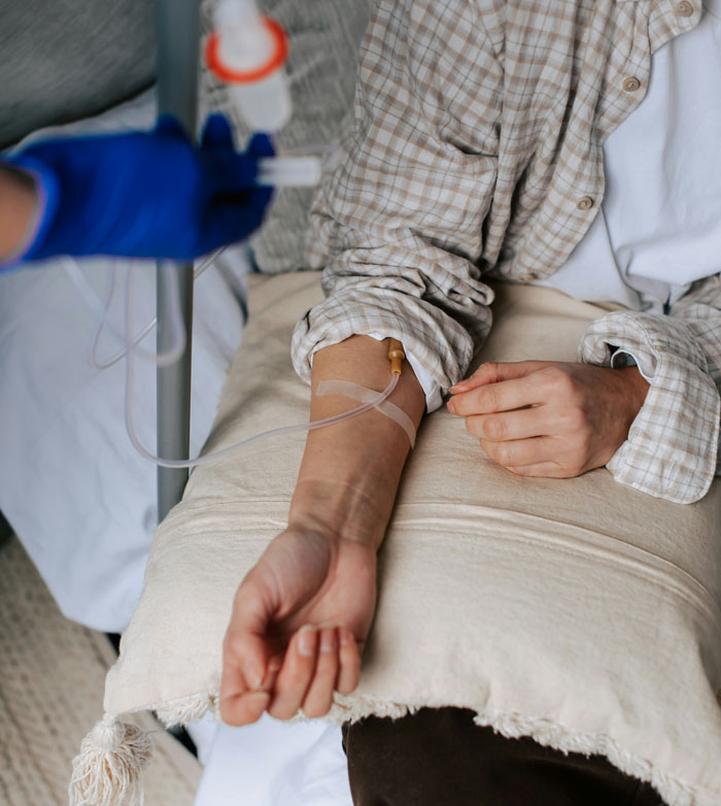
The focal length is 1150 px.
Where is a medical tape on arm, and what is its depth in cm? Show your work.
Location: (368, 398)
Edge pixels: (321, 380), (414, 426)
Size in pixels = sqrt((414 - 321)^2 + (426 - 380)^2) = 104 px
True size ≈ 7.5 cm
Depth = focal length * true size / size in pixels = 1150 * 7.5 / 104 = 82.9 cm
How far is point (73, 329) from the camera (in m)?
1.064
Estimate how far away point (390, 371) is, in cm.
85.4
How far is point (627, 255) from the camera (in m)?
0.956
